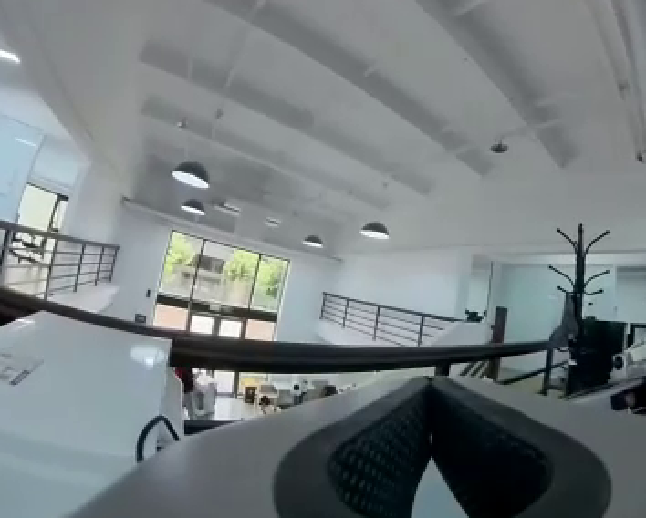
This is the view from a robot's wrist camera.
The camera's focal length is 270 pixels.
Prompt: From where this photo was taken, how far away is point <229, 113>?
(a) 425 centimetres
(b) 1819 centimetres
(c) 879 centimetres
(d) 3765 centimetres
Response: a

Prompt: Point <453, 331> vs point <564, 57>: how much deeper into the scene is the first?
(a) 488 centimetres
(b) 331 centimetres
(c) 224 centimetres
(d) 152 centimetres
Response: d

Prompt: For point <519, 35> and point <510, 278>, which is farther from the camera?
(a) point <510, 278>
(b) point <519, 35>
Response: a

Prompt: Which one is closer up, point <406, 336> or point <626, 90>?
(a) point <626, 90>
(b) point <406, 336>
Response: a

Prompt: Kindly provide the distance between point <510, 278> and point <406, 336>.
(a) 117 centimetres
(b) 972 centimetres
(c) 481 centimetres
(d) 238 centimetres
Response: d

